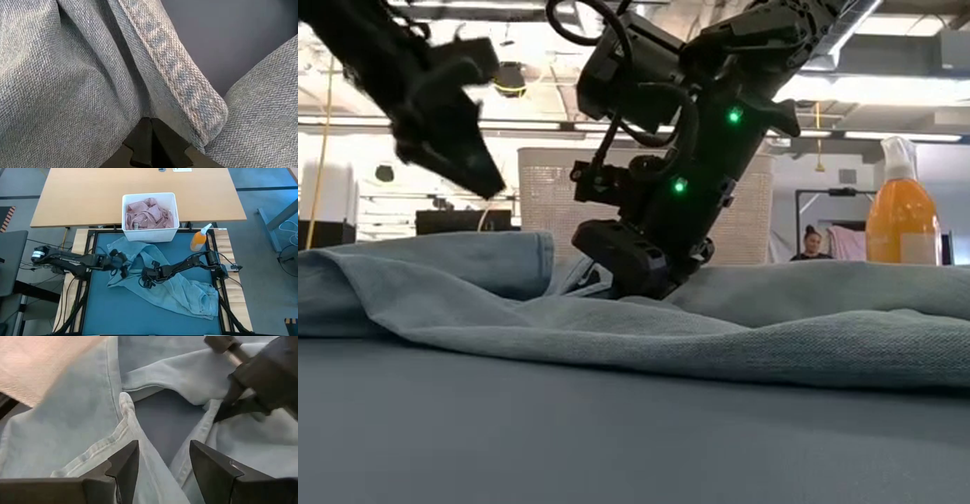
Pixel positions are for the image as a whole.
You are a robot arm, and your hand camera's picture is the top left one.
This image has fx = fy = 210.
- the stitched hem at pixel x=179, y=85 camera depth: 3.8 inches
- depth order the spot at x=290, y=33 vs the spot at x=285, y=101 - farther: the spot at x=290, y=33
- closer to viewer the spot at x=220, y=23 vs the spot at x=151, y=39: the spot at x=151, y=39
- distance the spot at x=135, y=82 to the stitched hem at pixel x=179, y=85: 1.2 inches
